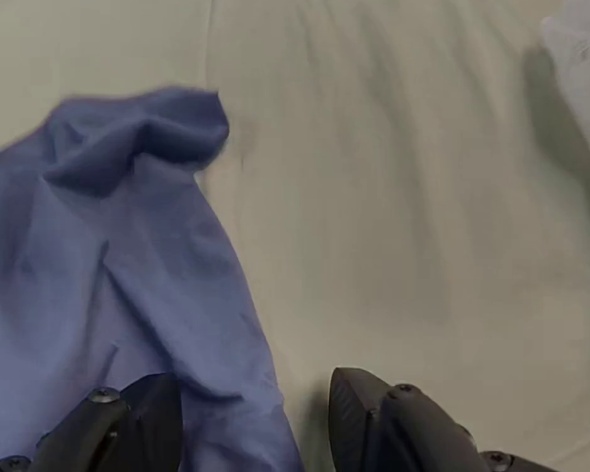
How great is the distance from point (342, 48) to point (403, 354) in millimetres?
163

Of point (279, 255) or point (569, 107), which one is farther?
point (569, 107)

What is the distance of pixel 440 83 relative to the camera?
17.3 cm

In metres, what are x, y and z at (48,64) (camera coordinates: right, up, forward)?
(-0.172, 0.121, 0.192)

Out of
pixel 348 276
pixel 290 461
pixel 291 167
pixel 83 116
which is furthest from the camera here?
pixel 83 116

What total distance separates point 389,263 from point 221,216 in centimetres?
6.6

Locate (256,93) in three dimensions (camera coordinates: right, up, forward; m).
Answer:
(-0.018, 0.071, 0.168)

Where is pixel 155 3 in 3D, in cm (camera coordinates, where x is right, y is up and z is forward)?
(-10.4, 17.8, 22.2)

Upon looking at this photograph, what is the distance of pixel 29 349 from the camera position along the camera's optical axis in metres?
0.138

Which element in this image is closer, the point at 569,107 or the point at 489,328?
the point at 489,328

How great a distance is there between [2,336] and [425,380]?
19.3 centimetres

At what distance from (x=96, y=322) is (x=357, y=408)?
12.6cm

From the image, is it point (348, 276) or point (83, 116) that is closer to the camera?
point (348, 276)

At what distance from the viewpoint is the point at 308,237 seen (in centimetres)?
13.2

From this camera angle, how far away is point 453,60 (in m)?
0.183

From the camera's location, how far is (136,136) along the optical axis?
0.189 meters

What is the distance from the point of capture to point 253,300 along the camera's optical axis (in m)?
0.136

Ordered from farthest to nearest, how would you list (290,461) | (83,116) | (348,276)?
(83,116) → (348,276) → (290,461)

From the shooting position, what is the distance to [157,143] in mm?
191

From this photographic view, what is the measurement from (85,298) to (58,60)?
17.1 centimetres

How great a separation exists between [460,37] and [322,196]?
159 mm

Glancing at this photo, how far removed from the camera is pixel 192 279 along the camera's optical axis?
168 millimetres

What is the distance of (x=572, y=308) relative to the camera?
0.118m
